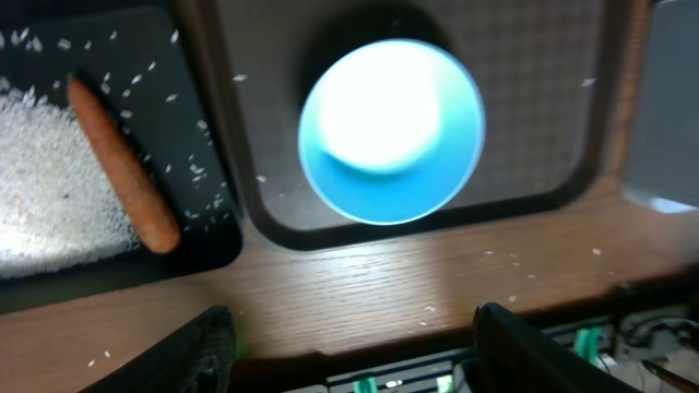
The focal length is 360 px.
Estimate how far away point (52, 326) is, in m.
0.31
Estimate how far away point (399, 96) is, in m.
0.26
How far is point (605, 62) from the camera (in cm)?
26.9
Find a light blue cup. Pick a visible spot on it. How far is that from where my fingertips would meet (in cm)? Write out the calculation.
Where the fingertips would meet: at (348, 322), depth ≈ 9.5 cm
Light blue cup: at (387, 181), depth ≈ 27.9 cm
Forward = object depth - fingertip depth = 27.9 - 9.5 = 18.4 cm
Right of the fingertips ≈ 2.8 cm
Down from the fingertips ≈ -4.6 cm
Straight-line distance = √(forward² + right² + down²) = √(18.4² + 2.8² + (-4.6)²) = 19.2 cm
